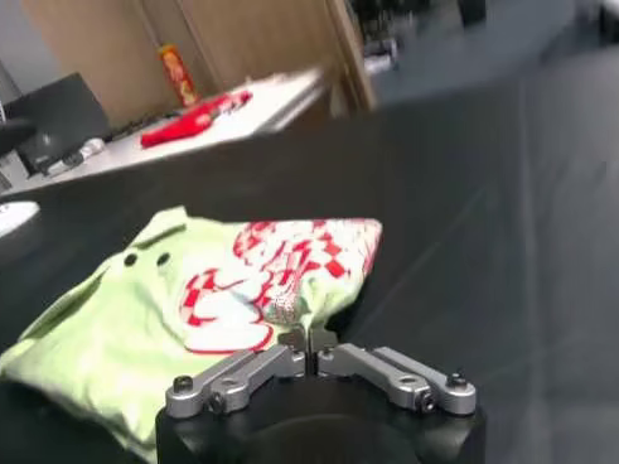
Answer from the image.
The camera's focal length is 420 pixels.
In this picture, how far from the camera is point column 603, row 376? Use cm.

Close to 18.0 cm.

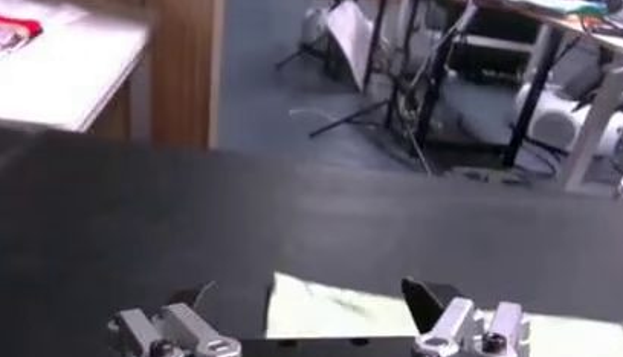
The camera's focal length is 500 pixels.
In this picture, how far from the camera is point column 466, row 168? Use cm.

Close to 235.3 cm.

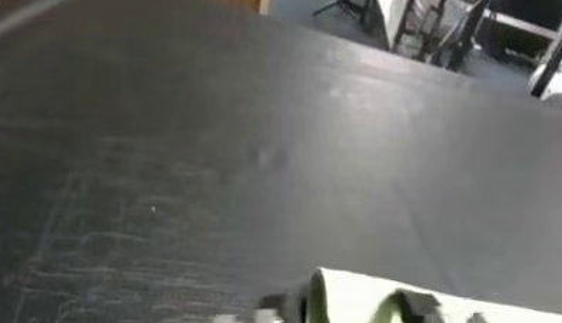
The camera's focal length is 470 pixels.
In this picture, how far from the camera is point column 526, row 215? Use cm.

Close to 34.1 cm.

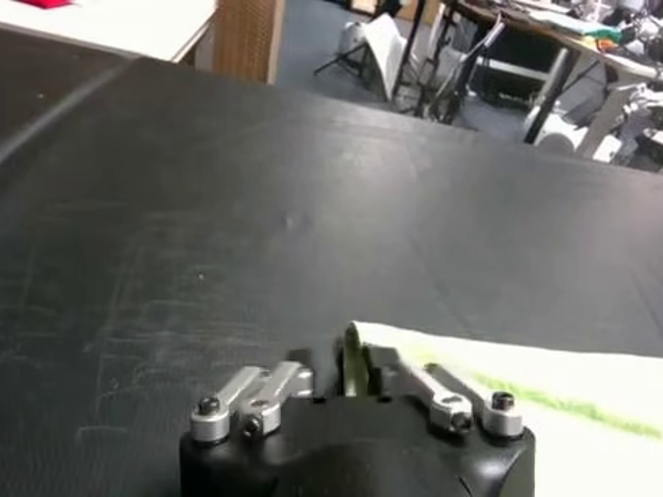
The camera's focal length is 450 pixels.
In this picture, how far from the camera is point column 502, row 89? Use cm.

Close to 375.8 cm.

